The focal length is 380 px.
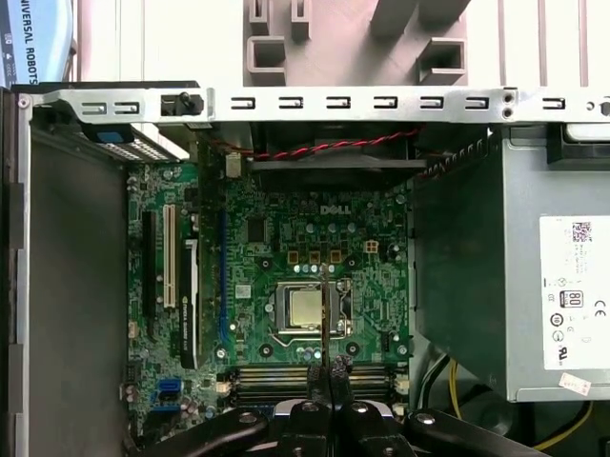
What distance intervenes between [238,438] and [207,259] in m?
0.187

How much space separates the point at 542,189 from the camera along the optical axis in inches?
7.52

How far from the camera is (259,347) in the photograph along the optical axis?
1.070 feet

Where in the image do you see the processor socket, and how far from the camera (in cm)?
(306,309), 32.3 cm

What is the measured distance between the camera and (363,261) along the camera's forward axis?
33.1 cm

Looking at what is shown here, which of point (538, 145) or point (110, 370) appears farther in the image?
point (110, 370)

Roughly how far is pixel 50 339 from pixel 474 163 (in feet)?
0.915

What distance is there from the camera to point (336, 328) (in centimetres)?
32.6

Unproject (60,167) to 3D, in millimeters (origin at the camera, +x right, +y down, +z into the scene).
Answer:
(-159, -43, 243)

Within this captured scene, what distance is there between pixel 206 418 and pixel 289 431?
0.262 meters

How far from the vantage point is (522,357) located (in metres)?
0.189

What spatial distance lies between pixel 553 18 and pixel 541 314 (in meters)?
0.316

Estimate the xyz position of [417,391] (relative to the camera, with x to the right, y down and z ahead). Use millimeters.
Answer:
(100, 142, 333)

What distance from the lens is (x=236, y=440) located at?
96 millimetres

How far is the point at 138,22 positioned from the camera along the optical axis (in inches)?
13.53

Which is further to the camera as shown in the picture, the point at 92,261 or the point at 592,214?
the point at 92,261

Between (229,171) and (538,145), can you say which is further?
(229,171)

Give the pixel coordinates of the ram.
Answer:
(326, 319)

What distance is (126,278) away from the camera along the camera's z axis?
327 mm
